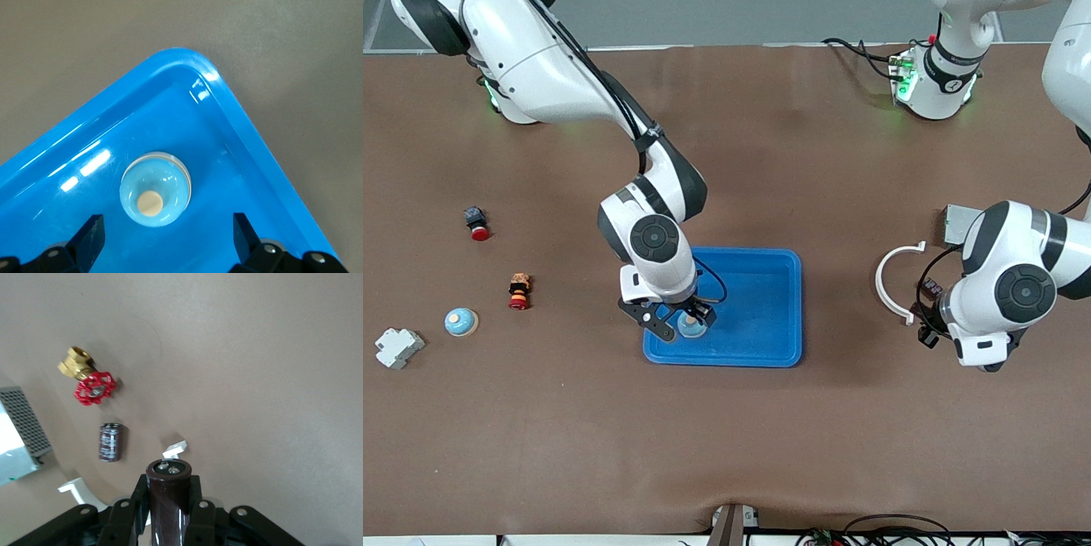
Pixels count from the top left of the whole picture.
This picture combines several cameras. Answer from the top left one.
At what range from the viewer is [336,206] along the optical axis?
0.685 feet

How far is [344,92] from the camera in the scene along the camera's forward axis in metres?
0.197

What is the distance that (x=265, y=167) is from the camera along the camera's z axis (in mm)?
173

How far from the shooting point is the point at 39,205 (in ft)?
0.697

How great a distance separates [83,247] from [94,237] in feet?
0.048

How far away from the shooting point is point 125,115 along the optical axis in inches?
7.74

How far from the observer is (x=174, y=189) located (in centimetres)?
17.5

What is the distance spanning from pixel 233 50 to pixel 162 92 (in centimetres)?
7.3

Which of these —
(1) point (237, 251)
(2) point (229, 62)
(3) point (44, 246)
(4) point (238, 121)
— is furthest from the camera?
(3) point (44, 246)

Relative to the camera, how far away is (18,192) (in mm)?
206

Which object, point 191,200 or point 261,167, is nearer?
point 261,167

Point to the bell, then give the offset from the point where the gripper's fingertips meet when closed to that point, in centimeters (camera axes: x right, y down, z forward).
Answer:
[155,192], offset (-1.0, -1.8, 0.1)

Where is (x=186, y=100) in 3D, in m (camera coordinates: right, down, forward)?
(0.003, -0.033, 0.199)

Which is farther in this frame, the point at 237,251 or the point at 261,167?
the point at 261,167

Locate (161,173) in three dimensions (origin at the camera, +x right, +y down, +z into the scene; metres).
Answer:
(-0.017, 0.029, 0.175)

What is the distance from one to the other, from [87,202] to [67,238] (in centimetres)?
4.4

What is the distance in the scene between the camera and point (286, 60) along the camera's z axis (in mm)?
195

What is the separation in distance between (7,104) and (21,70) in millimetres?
35
